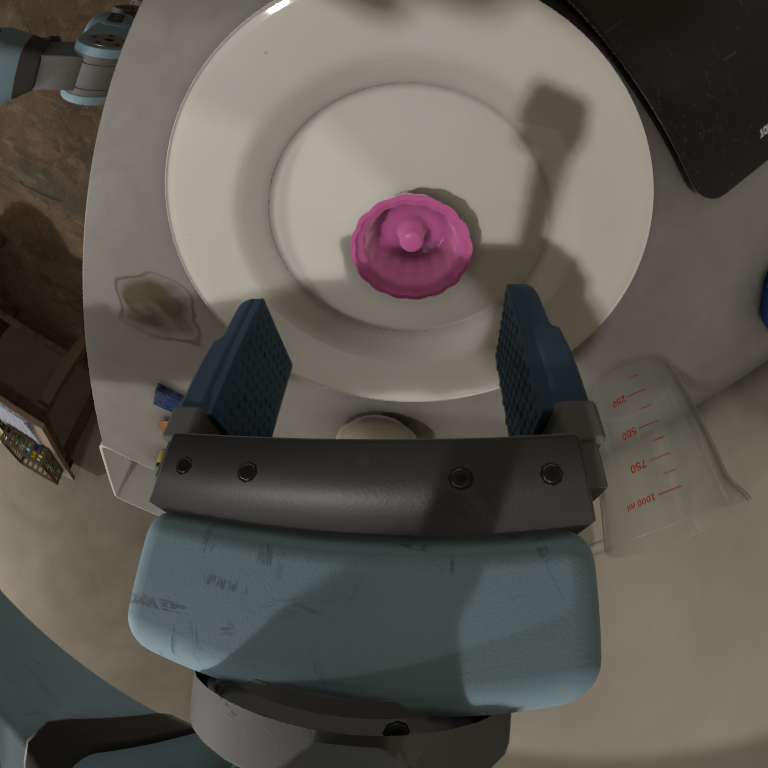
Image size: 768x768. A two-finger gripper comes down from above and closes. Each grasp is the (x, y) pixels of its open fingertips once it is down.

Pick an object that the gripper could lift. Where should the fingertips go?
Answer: [[336, 233], [485, 235]]

